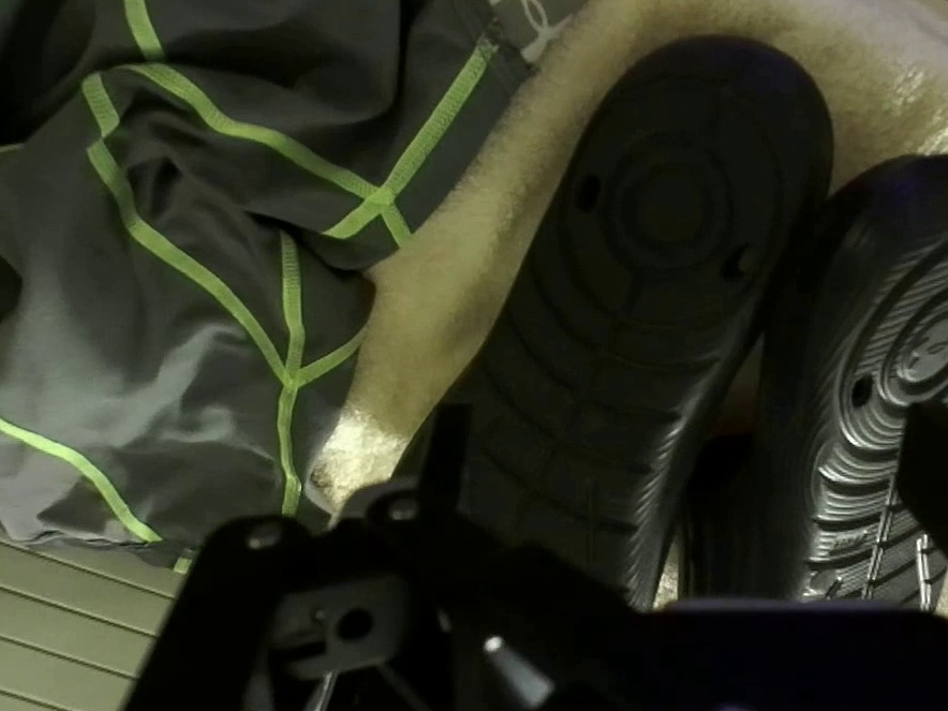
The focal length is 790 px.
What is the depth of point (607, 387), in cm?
26.0
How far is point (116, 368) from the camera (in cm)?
29.3
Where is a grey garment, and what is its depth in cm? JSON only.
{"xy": [207, 330], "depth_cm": 30.8}
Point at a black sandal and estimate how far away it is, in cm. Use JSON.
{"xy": [647, 287], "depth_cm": 24.6}
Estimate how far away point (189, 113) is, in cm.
25.7
